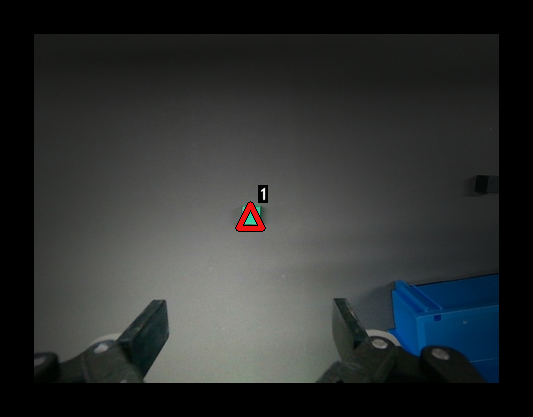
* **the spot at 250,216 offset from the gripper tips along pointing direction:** 41.6 cm
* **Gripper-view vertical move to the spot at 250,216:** Up
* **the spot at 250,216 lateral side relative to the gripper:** Left
